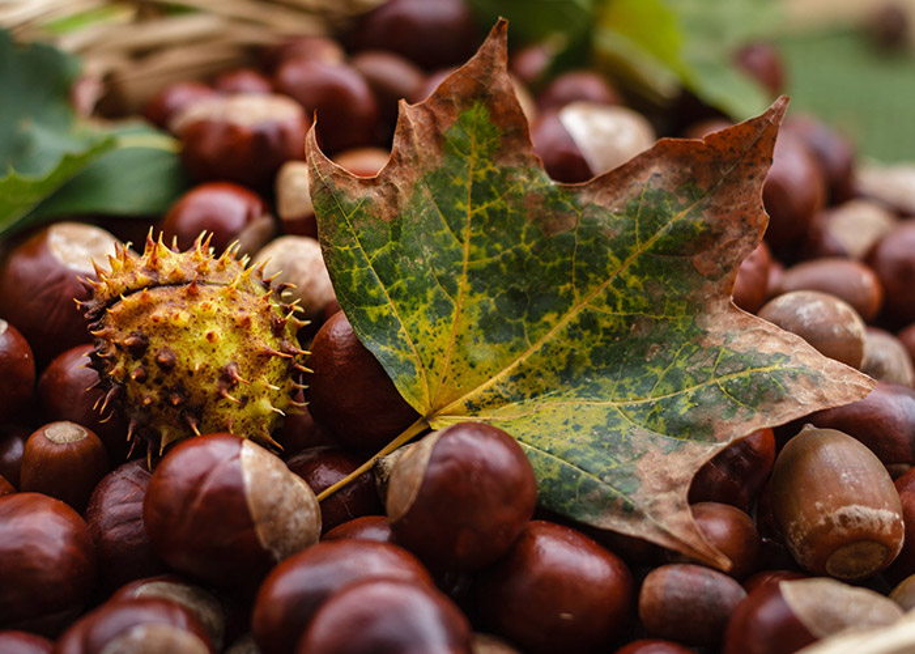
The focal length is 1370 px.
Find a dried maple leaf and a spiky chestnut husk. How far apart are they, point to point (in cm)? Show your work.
Dried maple leaf: at (570, 298), depth ≈ 26.2 cm
Spiky chestnut husk: at (192, 343), depth ≈ 24.7 cm
Difference across the image ≈ 7.0 cm
Depth difference = 26.2 - 24.7 = 1.5 cm
Total distance = √(difference across the image² + depth difference²) = √(7.0² + 1.5²) = 7.2 cm
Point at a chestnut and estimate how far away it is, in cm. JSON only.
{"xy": [228, 510], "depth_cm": 23.0}
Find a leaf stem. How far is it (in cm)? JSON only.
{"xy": [371, 462], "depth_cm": 26.1}
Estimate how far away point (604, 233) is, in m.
0.26
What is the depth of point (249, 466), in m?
0.23
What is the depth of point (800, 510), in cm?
25.0
